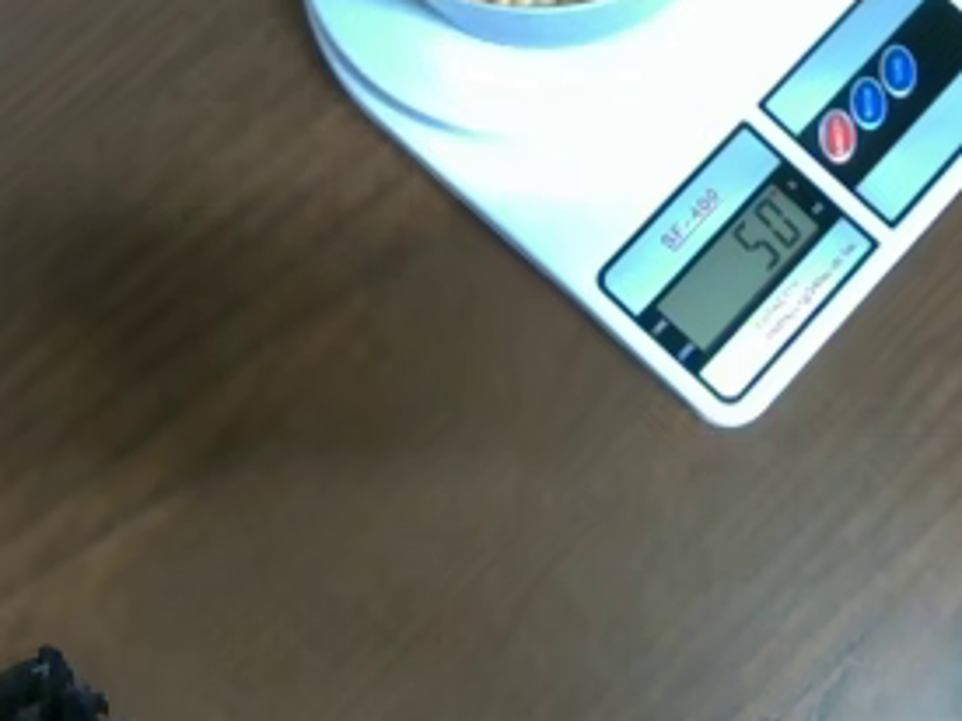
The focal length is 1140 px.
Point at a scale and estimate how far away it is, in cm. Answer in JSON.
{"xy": [715, 162], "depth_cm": 34.1}
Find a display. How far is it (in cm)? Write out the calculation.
Location: (767, 236)
Opposite edges: (680, 326), (795, 208)
Size in the image = √((795 − 680)² + (326 − 208)²) = 165 px
True size ≈ 5.0 cm
Depth = focal length × true size / size in the image = 1140 × 5.0 / 165 = 34.5 cm
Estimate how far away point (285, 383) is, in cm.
34.8
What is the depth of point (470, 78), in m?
0.328
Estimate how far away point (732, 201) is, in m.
0.340
